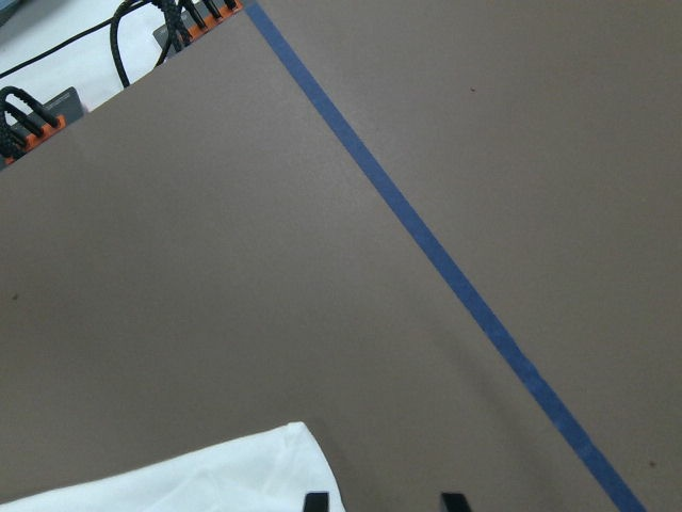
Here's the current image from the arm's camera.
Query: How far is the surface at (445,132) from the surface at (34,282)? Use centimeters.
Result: That's roughly 25.8 centimeters.
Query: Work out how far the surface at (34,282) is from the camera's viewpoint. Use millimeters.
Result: Depth: 292 millimeters.
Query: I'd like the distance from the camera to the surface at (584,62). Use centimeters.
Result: Roughly 28.8 centimeters.
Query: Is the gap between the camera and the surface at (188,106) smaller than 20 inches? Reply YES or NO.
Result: YES
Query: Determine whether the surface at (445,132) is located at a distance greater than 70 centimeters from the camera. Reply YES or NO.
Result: NO
